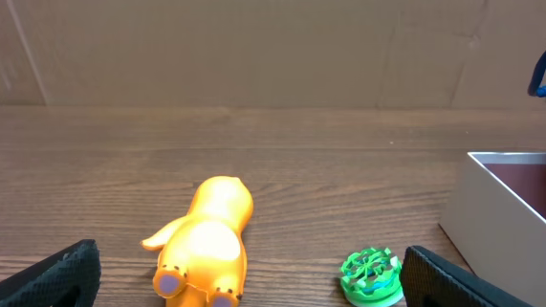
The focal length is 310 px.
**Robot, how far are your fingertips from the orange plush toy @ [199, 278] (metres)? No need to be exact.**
about 0.13 m

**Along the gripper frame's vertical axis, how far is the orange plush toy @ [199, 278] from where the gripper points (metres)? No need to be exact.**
0.10 m down

